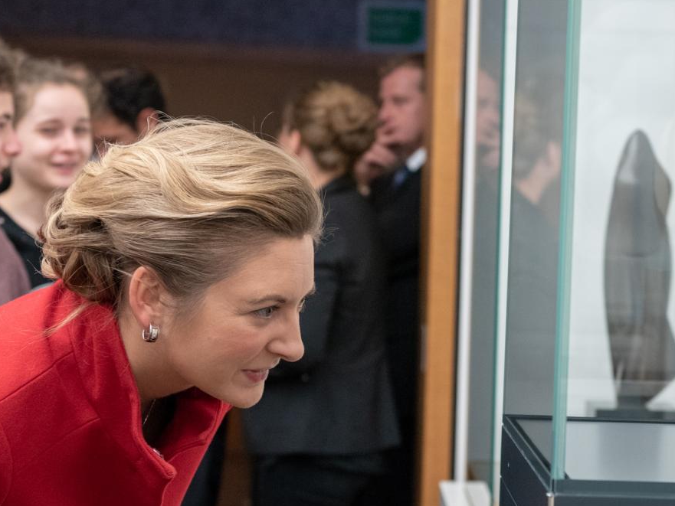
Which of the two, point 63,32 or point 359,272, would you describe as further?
point 63,32

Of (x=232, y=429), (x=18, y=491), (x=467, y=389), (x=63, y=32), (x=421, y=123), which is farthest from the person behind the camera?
(x=232, y=429)

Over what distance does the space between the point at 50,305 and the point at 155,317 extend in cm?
13

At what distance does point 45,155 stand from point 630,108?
59.1 inches

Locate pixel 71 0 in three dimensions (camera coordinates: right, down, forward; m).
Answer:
(-0.86, -0.82, 4.14)

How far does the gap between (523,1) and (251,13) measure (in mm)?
2771

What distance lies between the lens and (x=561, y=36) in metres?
1.16

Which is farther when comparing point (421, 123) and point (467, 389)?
point (421, 123)

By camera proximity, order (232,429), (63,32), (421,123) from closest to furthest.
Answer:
(421,123) → (63,32) → (232,429)

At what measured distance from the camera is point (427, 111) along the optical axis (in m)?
2.93

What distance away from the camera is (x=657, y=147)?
1422 mm

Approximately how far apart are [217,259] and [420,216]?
188 cm

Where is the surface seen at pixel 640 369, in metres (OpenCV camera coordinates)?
(0.37, 0.14, 1.48)

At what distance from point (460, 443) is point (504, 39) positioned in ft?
3.30

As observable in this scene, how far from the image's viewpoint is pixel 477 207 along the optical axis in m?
2.50

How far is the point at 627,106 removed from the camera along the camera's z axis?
1.42 metres

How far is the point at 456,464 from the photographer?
271 centimetres

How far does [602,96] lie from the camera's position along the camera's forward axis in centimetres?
132

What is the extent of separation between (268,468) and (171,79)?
185 cm

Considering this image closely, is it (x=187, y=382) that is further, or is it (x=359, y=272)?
(x=359, y=272)

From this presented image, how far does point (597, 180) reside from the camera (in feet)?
5.08

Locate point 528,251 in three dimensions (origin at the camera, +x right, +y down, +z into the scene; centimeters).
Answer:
(22, 0, 140)

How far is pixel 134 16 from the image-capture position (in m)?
4.15
